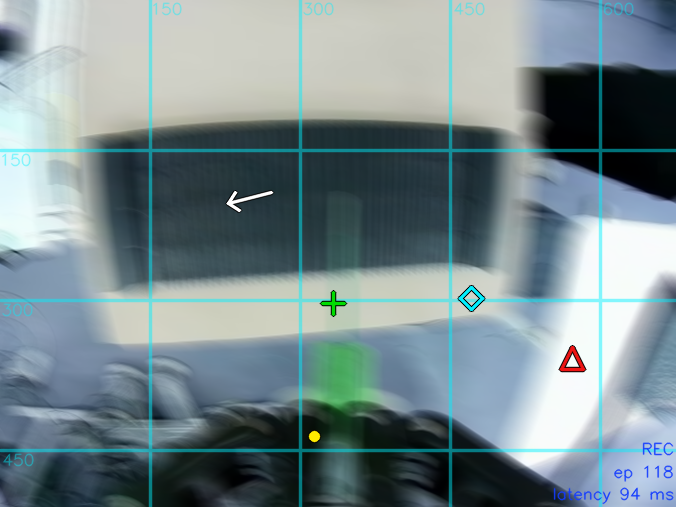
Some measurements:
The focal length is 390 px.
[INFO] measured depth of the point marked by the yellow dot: 0.099 meters
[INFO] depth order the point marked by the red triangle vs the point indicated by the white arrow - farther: the point marked by the red triangle
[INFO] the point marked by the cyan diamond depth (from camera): 0.540 meters
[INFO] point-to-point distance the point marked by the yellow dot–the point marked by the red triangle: 0.736 meters
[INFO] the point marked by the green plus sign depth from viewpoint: 0.499 meters
